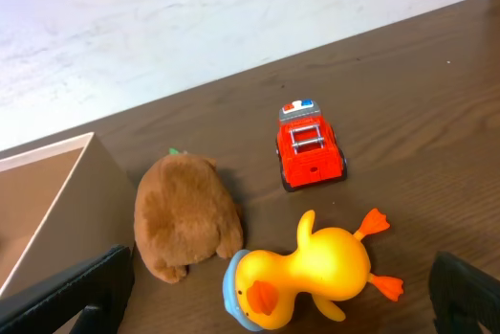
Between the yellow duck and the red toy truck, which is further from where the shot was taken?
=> red toy truck
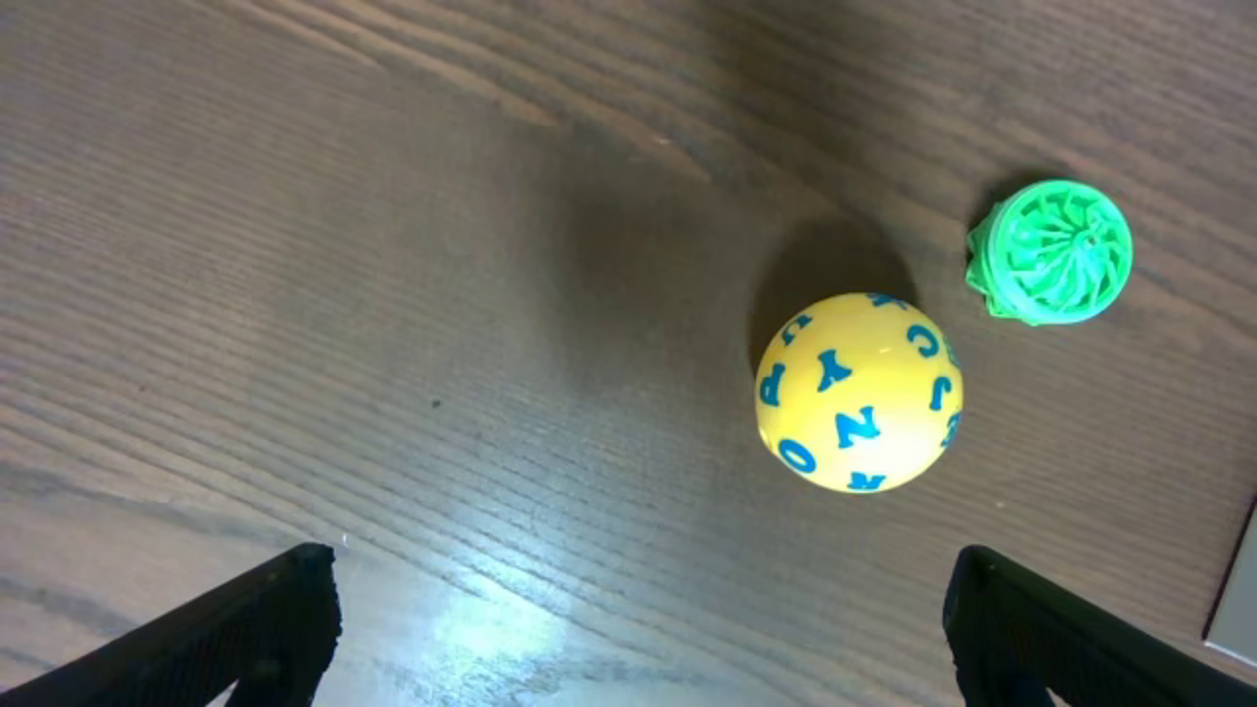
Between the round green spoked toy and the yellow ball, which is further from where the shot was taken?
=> round green spoked toy
